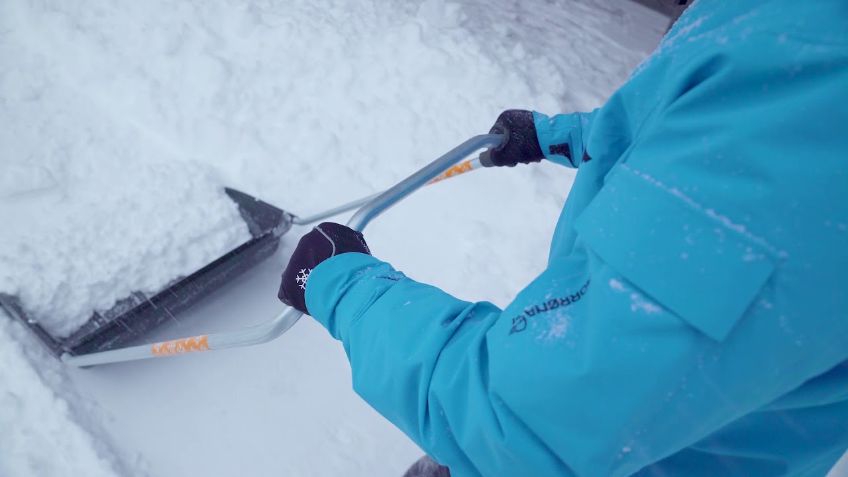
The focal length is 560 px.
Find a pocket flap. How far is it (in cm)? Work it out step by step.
Pixel: (676, 250)
Edge pixels: (594, 198), (750, 301)
Apparent size = √((750 - 594)² + (301 - 198)²) = 187 px
True size ≈ 13.5 cm
Distance from the camera = focal length · true size / apparent size = 560 · 13.5 / 187 = 40.4 cm
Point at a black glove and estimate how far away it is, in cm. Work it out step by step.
Pixel: (315, 256)
Edge pixels: (278, 297), (347, 226)
Apparent size = √((347 - 278)² + (297 - 226)²) = 99 px
True size ≈ 12.0 cm
Distance from the camera = focal length · true size / apparent size = 560 · 12.0 / 99 = 67.9 cm
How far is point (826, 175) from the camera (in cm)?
37.5
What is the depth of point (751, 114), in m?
0.389
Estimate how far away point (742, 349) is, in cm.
39.4
